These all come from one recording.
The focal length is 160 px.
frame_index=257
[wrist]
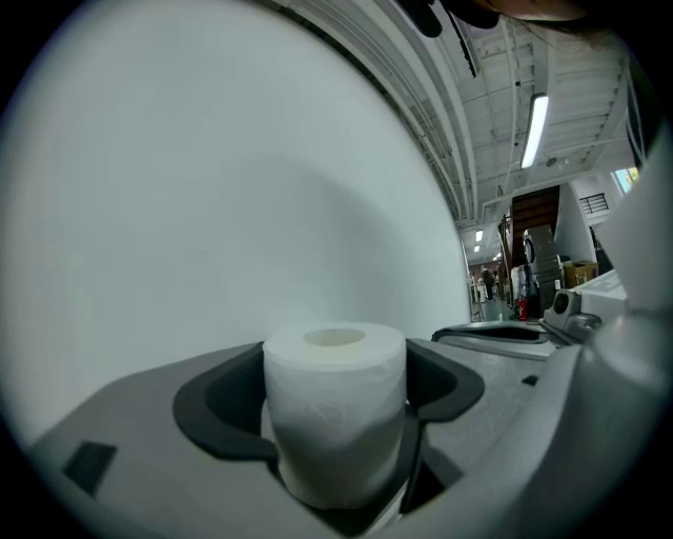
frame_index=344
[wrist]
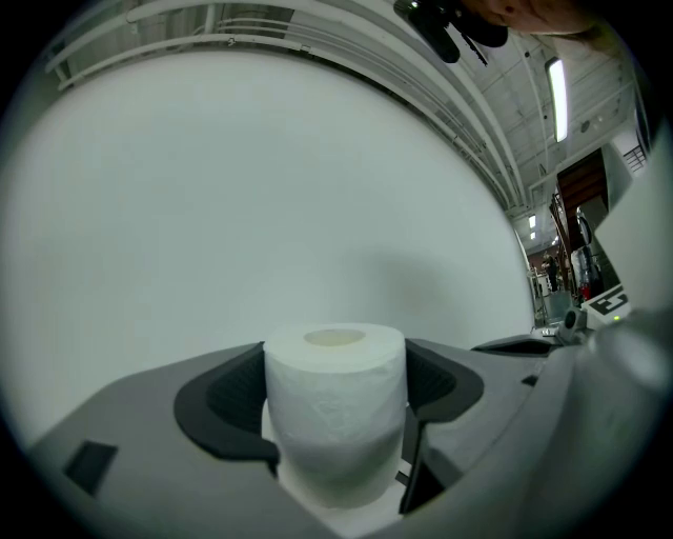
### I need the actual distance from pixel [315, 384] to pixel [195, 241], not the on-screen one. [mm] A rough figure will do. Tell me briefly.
Looks like 181 mm.

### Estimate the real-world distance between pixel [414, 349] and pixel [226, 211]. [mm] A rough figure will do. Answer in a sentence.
They're about 220 mm apart.

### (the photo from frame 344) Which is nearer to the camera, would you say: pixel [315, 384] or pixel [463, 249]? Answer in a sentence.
Pixel [315, 384] is closest.

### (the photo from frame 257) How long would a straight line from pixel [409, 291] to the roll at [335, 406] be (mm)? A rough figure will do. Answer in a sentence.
I get 278 mm.

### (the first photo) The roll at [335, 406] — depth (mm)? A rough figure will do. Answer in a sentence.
I'd say 58 mm.

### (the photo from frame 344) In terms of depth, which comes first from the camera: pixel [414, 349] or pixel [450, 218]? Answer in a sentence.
Pixel [414, 349] is nearer.

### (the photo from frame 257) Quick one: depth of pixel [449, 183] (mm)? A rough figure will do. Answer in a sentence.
It's roughly 1690 mm from the lens.

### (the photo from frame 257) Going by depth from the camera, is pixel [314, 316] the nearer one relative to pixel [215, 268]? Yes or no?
No

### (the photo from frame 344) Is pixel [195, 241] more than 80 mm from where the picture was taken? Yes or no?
Yes

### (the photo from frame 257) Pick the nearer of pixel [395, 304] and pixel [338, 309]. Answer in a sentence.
It's pixel [338, 309].

